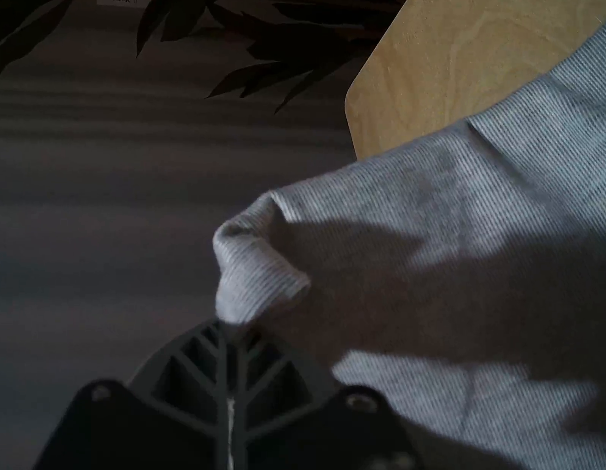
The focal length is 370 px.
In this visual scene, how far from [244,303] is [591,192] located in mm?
137

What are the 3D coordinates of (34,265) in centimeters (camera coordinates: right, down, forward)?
(-52.5, 6.5, 63.7)

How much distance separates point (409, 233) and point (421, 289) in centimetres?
2.3

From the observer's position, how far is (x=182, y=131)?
2.835 ft

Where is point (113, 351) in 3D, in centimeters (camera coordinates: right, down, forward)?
(-34.8, 22.4, 64.0)

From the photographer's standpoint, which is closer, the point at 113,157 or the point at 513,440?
the point at 513,440

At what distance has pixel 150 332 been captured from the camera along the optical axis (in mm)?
677

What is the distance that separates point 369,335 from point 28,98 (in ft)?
3.231

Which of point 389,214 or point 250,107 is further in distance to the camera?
point 250,107

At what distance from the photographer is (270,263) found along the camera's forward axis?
0.117 m

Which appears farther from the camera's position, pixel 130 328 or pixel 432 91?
pixel 130 328

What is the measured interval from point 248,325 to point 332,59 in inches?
35.10

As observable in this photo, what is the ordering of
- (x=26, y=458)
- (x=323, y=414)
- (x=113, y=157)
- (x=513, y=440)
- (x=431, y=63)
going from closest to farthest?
1. (x=323, y=414)
2. (x=513, y=440)
3. (x=431, y=63)
4. (x=26, y=458)
5. (x=113, y=157)

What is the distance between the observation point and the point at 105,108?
816 mm

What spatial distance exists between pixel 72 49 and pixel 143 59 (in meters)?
0.197

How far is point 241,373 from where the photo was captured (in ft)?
0.305

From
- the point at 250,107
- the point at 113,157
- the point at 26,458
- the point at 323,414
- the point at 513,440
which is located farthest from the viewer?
the point at 250,107

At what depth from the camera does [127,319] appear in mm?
670

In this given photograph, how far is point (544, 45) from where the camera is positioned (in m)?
0.182

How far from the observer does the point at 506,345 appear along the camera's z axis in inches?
6.02

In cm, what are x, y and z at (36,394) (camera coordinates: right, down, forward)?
(-46.6, 29.4, 56.4)

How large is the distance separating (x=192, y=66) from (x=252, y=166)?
0.351m

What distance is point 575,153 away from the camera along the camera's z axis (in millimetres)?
143
